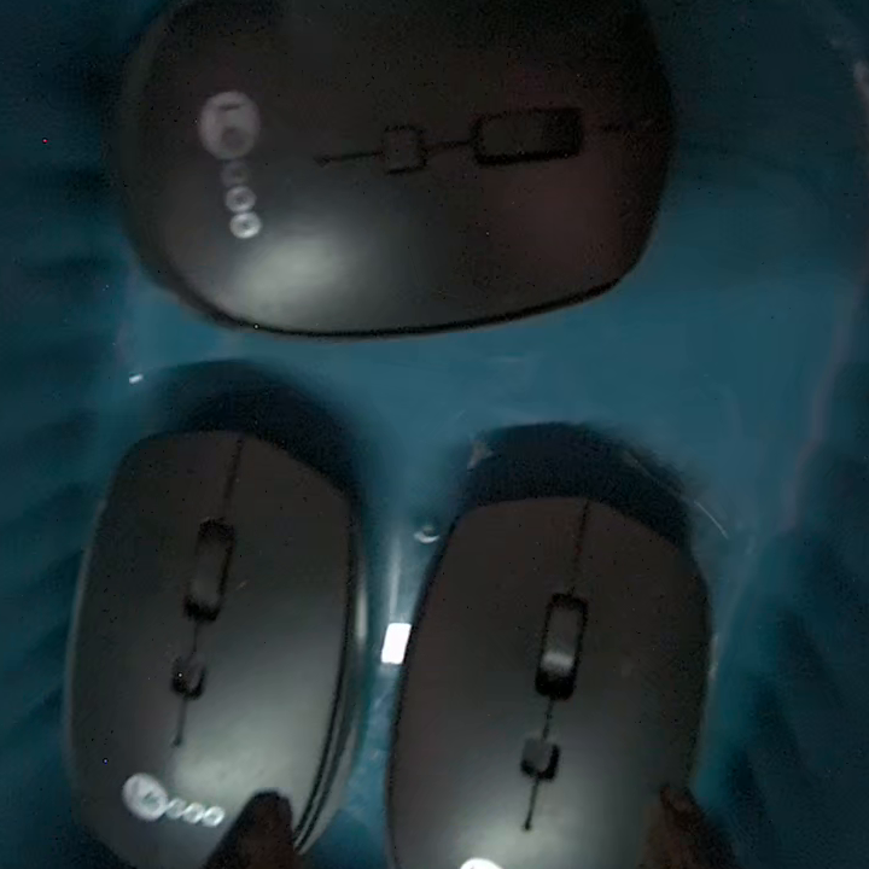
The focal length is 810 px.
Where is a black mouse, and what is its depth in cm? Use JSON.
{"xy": [394, 127], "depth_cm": 12.5}
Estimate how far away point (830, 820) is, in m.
0.130
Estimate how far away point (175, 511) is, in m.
0.157
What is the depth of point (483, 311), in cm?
13.4
